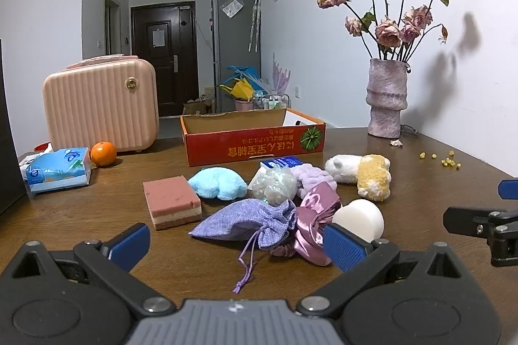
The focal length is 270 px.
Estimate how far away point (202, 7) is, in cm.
432.3
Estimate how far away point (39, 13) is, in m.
2.060
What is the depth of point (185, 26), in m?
4.416
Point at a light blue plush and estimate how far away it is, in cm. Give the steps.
Location: (219, 183)
Opposite edges: (188, 180), (247, 186)
Apparent size = √((247 - 188)² + (186 - 180)²) = 59 px
True size ≈ 9.5 cm
Depth = focal length × true size / apparent size = 270 × 9.5 / 59 = 43.5 cm
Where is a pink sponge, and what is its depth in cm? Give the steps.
Location: (172, 202)
Opposite edges: (148, 207), (197, 195)
Apparent size = √((197 - 148)² + (207 - 195)²) = 50 px
True size ≈ 7.1 cm
Depth = focal length × true size / apparent size = 270 × 7.1 / 50 = 38.3 cm
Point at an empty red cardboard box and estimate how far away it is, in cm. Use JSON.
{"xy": [255, 141], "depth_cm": 59.0}
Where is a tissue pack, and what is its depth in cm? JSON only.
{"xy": [59, 168], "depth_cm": 45.4}
